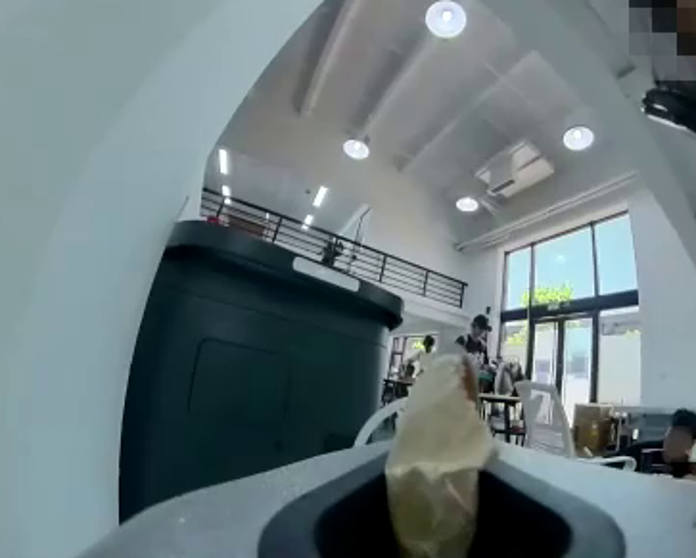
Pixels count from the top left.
1. What's the distance from my viewpoint to the spot at pixel [495, 64]? (in cm)
The estimated depth of the spot at pixel [495, 64] from the camera is 361 centimeters.
2. Say the depth of the spot at pixel [236, 215]. (in cm)
From the viewpoint of this photo, the spot at pixel [236, 215] is 534 centimeters away.
3. Report the depth value at the spot at pixel [208, 66]. (in cm)
Seen from the camera, the spot at pixel [208, 66] lies at a depth of 29 centimeters.
